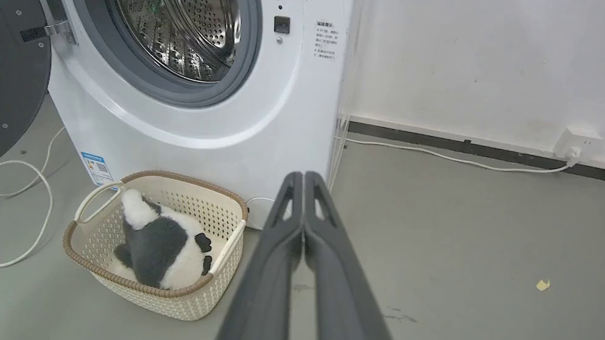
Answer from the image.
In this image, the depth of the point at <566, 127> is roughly 0.89 m.
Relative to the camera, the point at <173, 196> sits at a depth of 0.67 m.
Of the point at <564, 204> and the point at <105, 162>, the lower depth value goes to the point at <105, 162>.
